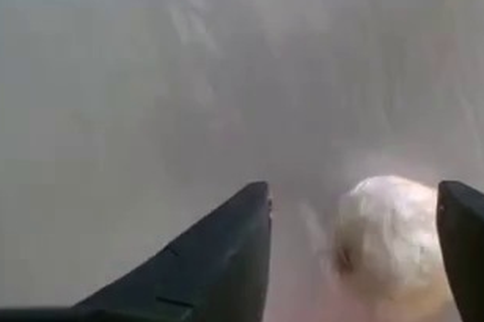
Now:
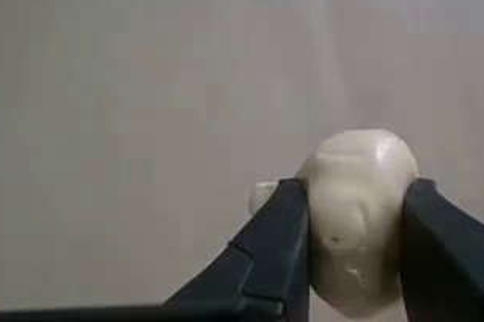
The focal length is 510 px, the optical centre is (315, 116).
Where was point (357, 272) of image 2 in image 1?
moved
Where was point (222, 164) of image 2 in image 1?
[49, 159]
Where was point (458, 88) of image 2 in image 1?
[347, 35]
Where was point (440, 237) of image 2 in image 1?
on the gripper
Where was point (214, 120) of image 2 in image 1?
[23, 100]
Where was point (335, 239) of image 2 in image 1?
moved
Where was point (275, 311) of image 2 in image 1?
on the gripper
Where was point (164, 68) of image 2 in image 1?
out of view
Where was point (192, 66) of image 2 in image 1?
out of view
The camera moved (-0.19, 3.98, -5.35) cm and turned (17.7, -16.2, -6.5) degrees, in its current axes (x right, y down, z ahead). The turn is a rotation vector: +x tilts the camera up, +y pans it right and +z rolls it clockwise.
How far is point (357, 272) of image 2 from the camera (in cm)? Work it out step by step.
Same point in image 1: it moved, so can't triangulate
Depth ≈ 9.3 cm
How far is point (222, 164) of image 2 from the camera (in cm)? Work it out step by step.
Same point in image 1: (49, 159)
Lens distortion: small
Without the rotation = (49, 159) rotated by (-17.7, 16.2, 6.5) degrees = (191, 292)
Disparity in y = 292 - 164 = 128 px
Pixels from centre = 292 - 116 = 176 px
Depth = (focal length × move down - pixels from centre × move ahead) / disparity = (510 × 3.98 - 176 × (-5.35)) / 128 = (2029.8 - (-941.6)) / 128 = 2971.4 / 128 = 23.2 cm
